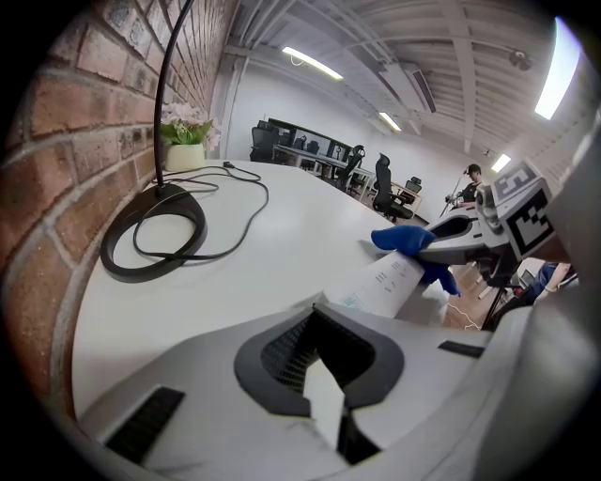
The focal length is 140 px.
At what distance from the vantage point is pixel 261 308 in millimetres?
109

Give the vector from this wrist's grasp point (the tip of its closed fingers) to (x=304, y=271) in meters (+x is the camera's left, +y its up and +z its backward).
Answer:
(0.017, 0.011, -0.050)

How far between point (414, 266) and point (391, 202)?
6.406ft

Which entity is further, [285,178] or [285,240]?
[285,178]

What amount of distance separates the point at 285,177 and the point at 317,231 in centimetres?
34.3

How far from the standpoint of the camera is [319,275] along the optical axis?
0.528 feet

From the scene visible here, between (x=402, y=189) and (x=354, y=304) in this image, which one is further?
(x=402, y=189)

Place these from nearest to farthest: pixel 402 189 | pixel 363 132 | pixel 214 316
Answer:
pixel 214 316, pixel 402 189, pixel 363 132

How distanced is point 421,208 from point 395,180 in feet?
4.152

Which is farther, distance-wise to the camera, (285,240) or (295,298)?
(285,240)

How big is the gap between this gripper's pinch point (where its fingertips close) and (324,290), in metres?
0.012

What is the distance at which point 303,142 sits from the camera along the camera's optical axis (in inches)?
142.27

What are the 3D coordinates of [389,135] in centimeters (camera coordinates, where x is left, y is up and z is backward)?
(-288.2, 369.8, -429.9)

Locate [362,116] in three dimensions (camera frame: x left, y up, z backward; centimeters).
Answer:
(-171.0, 405.1, -391.3)

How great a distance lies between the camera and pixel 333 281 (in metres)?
0.159

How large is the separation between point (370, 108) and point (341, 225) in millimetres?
5556

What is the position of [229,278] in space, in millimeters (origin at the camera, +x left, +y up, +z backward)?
(80, -43, -122)

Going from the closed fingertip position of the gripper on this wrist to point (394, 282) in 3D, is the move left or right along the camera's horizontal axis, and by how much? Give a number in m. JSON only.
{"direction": "right", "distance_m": 0.085}

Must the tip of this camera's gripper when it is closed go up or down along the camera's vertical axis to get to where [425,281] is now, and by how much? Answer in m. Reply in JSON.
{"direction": "down", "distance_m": 0.023}

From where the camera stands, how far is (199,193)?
0.235m

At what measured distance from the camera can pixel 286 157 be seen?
9.407 feet

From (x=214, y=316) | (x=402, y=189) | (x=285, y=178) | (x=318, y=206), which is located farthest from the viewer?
(x=402, y=189)

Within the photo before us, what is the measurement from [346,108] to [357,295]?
529.3 centimetres

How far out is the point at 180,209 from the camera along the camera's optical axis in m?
0.163

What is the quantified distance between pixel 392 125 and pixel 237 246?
602.2 cm

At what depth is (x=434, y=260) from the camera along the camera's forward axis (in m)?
0.156

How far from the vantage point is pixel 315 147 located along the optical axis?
3851 mm
